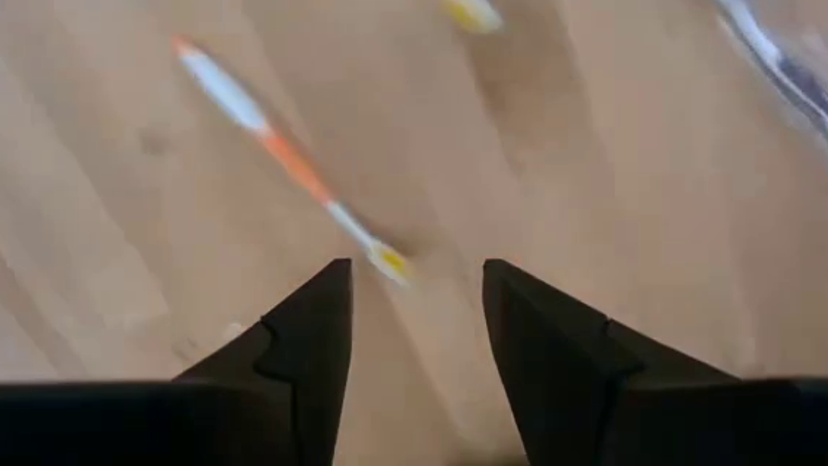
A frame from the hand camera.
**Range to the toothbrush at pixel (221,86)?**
Roughly 0.252m

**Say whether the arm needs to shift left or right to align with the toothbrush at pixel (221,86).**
Left

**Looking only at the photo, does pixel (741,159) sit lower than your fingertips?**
No

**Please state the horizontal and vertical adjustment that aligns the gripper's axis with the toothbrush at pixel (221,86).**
Left 0.095m; up 0.023m

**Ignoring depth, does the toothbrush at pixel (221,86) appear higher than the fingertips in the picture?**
Yes

